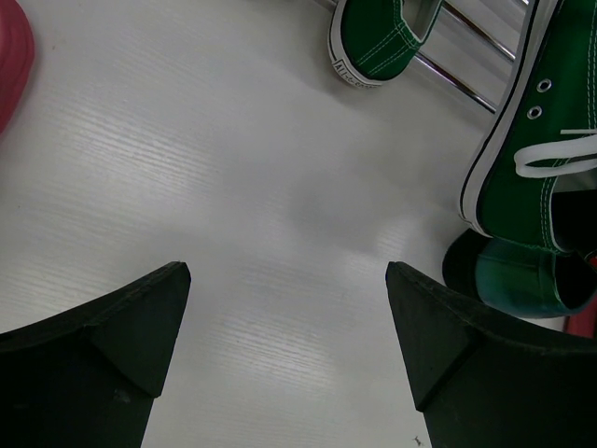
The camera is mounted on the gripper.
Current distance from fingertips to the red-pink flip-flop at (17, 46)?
Approx. 0.226 metres.
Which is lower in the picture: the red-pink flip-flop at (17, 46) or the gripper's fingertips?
The gripper's fingertips.
